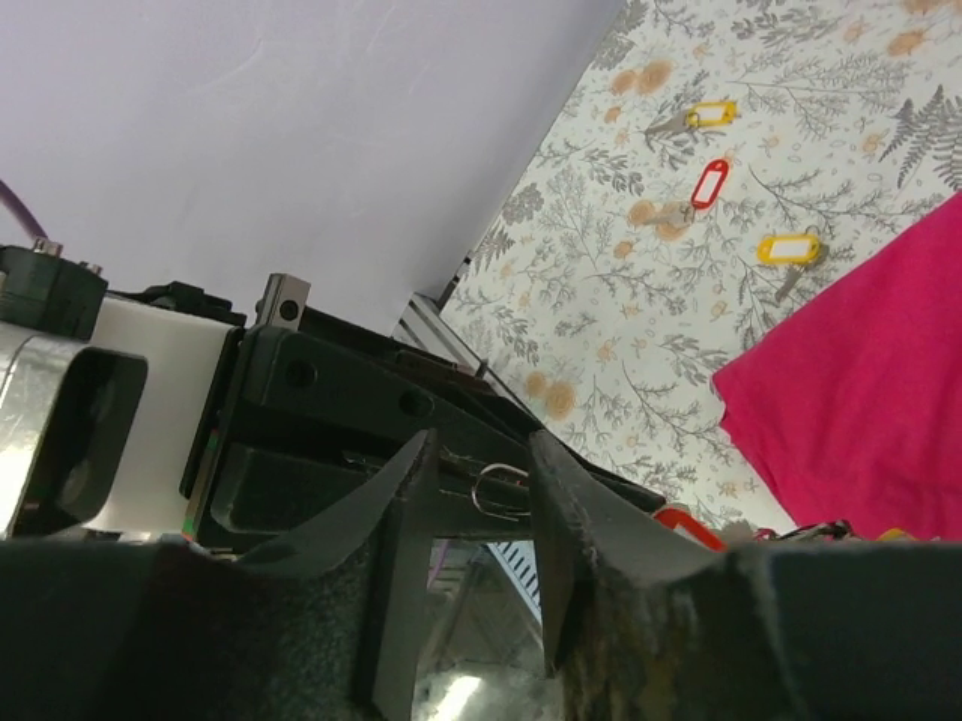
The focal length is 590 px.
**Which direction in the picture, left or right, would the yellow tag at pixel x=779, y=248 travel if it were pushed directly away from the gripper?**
right

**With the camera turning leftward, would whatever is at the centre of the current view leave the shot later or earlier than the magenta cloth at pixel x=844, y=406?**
later

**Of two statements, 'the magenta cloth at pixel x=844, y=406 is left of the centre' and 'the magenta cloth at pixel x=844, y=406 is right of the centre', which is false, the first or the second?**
the first

